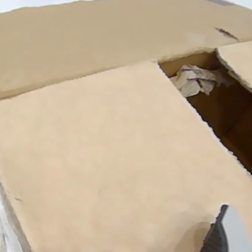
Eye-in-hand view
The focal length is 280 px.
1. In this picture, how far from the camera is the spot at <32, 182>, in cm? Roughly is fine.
11
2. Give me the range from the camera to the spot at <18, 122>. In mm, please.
136
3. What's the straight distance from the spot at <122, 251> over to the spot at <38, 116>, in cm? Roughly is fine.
8
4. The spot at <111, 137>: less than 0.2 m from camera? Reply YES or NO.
YES
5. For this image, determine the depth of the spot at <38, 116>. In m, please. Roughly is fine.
0.14
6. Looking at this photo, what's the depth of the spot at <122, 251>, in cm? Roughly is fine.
10
